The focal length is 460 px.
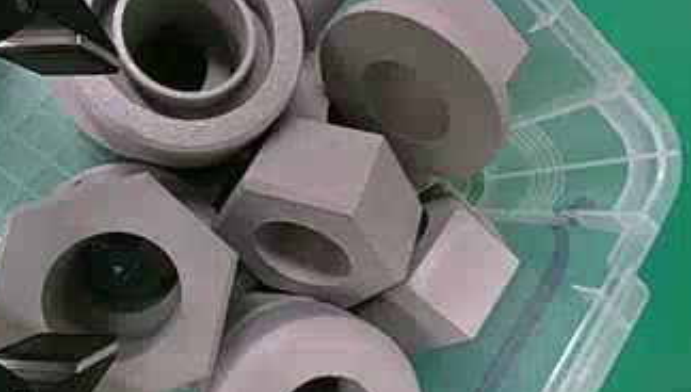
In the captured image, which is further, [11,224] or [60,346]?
[11,224]

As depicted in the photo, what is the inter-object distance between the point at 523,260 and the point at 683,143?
0.926ft

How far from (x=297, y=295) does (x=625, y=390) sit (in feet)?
1.047

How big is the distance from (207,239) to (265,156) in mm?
46

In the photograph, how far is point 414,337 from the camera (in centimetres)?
25.6

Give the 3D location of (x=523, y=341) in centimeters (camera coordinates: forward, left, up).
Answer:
(22.0, -8.4, -6.9)

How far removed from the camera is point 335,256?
240mm

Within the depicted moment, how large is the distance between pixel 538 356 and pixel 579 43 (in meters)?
0.143

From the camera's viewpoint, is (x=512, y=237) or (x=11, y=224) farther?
(x=512, y=237)

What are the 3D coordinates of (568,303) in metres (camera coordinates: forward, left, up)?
(0.214, -0.102, -0.050)

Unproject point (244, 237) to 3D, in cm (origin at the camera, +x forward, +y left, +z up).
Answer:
(22.5, 5.0, -2.1)

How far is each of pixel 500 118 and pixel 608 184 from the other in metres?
0.091

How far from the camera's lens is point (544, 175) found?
290 mm

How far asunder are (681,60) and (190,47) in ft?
1.444

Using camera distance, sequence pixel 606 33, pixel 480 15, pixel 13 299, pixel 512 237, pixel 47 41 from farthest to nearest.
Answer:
pixel 606 33 > pixel 512 237 > pixel 480 15 > pixel 13 299 > pixel 47 41

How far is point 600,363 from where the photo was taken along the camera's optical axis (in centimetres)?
20.9

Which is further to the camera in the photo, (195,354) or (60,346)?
(195,354)

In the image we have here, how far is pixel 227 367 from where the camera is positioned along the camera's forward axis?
18.8cm

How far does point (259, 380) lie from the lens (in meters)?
0.187

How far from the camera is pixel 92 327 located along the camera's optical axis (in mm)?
201

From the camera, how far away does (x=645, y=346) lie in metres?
0.401

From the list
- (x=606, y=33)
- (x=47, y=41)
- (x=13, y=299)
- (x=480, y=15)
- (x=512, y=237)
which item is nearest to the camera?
(x=47, y=41)

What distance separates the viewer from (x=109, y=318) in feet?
0.706
